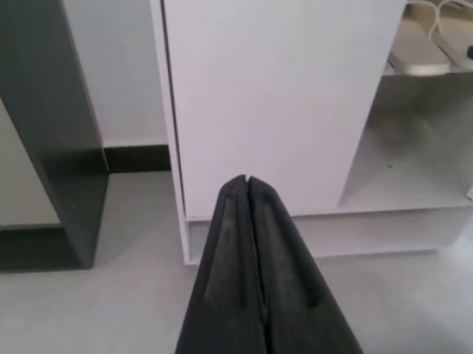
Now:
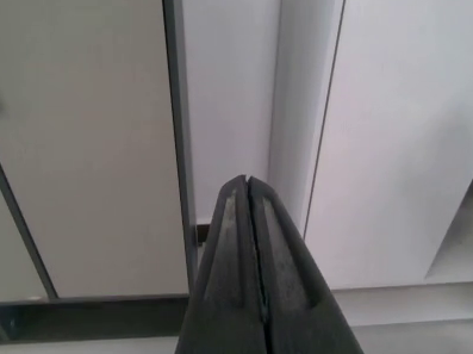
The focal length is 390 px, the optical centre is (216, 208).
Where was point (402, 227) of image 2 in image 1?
[299, 142]
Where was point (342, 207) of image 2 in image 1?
[217, 116]
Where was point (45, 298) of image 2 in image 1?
out of view
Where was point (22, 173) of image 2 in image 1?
out of view
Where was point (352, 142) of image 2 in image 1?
[208, 20]
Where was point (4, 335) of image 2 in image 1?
out of view
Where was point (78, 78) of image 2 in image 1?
out of view
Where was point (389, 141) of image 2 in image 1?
[259, 19]
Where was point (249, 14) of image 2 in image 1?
out of view
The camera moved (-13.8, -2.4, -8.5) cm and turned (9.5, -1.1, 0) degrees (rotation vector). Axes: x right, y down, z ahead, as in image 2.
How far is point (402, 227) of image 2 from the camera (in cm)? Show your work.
Same point in image 1: (299, 142)
Lens distortion: small
With the camera's turn undone = (299, 142) rotated by (-9.5, 1.1, 0) degrees = (306, 207)
Disparity in x = 306 - 402 = -96 px
Pixels from centre = 306 - 216 = 90 px
Depth = (focal length × move right - pixels from centre × move ahead) / disparity = (390 × (-13.8) - 90 × (-8.5)) / (-96) = (-5382 - (-765)) / (-96) = -4617 / (-96) = 48.1 cm
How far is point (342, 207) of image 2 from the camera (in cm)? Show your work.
Same point in image 1: (217, 116)
Lens distortion: small
With the camera's turn undone = (217, 116) rotated by (-9.5, 1.1, 0) degrees = (224, 182)
Disparity in x = 224 - 342 = -118 px
Pixels from centre = 224 - 216 = 8 px
Depth = (focal length × move right - pixels from centre × move ahead) / disparity = (390 × (-13.8) - 8 × (-8.5)) / (-118) = (-5382 - (-68)) / (-118) = -5314 / (-118) = 45.0 cm
